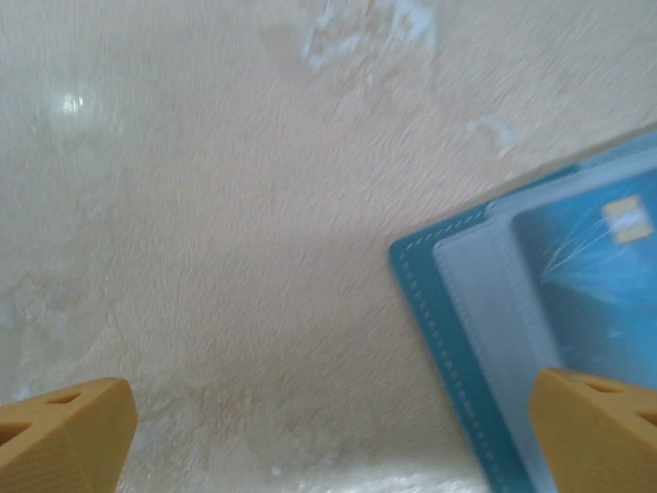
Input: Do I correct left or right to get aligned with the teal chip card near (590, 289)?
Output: Right.
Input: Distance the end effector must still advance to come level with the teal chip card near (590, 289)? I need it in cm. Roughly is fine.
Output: 2 centimetres.
